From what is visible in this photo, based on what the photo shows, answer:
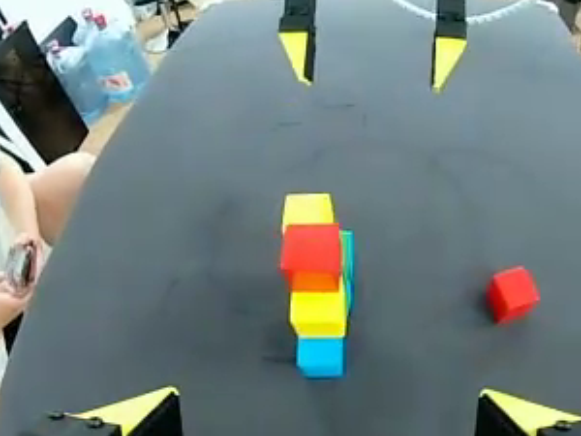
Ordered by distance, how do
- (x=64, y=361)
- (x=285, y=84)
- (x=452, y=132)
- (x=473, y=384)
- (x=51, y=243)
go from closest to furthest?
1. (x=473, y=384)
2. (x=64, y=361)
3. (x=452, y=132)
4. (x=285, y=84)
5. (x=51, y=243)

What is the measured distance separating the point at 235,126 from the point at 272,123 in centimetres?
4.6

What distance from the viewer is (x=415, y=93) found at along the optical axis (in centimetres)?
46.8

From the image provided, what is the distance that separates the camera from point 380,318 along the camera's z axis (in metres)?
0.31

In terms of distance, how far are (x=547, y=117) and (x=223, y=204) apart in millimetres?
391

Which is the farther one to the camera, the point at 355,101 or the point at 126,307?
the point at 355,101

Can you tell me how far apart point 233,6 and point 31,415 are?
29.50 inches

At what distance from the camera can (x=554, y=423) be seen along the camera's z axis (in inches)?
2.62

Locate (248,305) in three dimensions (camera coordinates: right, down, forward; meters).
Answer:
(-0.036, 0.073, 0.339)

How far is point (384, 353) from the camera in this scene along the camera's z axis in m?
0.29

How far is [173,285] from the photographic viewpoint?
0.36 metres

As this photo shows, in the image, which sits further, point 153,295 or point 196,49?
point 196,49

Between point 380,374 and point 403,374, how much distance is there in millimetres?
18

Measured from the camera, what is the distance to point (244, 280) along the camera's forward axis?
35.5cm

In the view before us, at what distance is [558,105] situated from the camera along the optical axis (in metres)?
0.42

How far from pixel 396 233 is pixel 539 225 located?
5.53 inches

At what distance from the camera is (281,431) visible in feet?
0.89

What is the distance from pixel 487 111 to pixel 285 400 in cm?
38.4

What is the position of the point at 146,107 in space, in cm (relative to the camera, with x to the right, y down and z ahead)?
(-21.1, -16.2, 55.3)

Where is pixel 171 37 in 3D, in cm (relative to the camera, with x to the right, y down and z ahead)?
(-73.4, -109.2, 223.2)

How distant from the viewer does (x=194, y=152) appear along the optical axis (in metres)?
0.47

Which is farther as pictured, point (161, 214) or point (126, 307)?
point (161, 214)

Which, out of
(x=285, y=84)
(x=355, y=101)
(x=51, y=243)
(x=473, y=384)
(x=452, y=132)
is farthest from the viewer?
(x=51, y=243)
